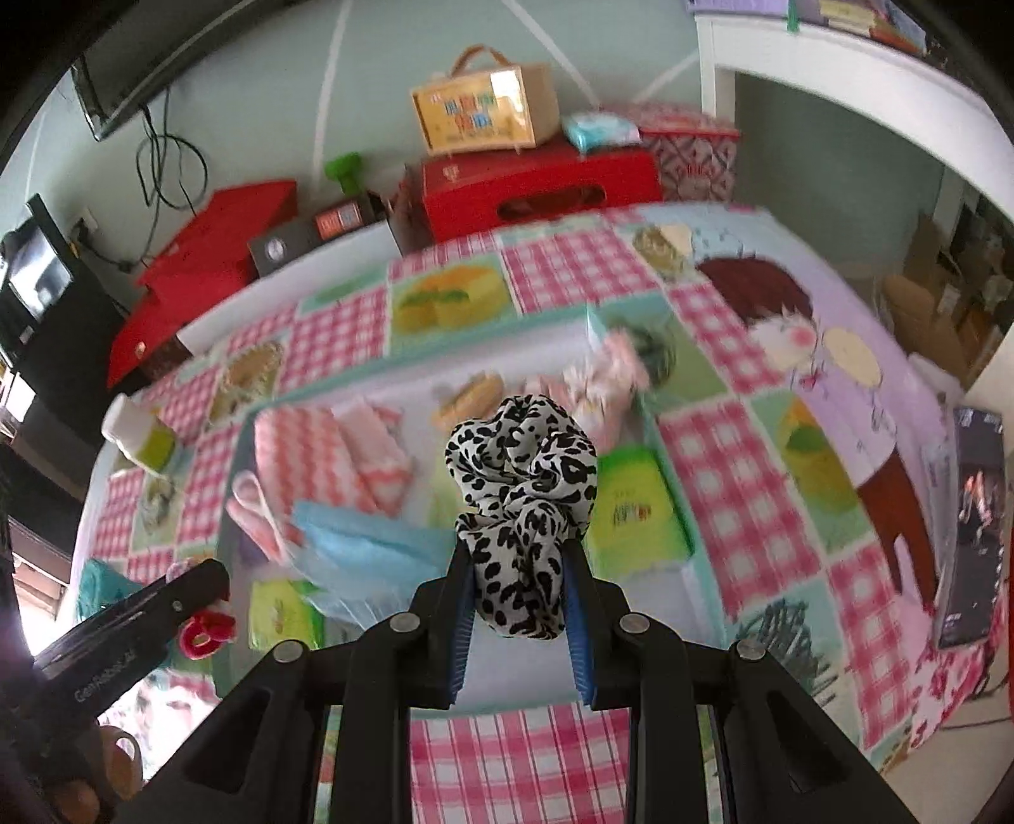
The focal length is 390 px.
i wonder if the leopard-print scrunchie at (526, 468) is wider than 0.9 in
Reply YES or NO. YES
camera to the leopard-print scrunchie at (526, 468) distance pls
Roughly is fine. The leopard-print scrunchie at (526, 468) sits about 0.14 m away.
